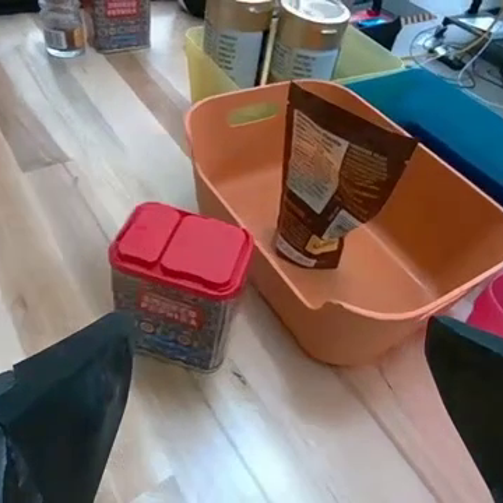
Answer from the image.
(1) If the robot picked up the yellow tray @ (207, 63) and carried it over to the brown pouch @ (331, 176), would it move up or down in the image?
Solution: Down.
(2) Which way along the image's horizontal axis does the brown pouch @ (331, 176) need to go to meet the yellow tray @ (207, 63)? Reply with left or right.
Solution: Left.
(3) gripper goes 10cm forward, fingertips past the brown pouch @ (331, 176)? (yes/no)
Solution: No.
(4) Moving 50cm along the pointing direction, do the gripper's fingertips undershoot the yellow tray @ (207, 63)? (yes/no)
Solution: No.
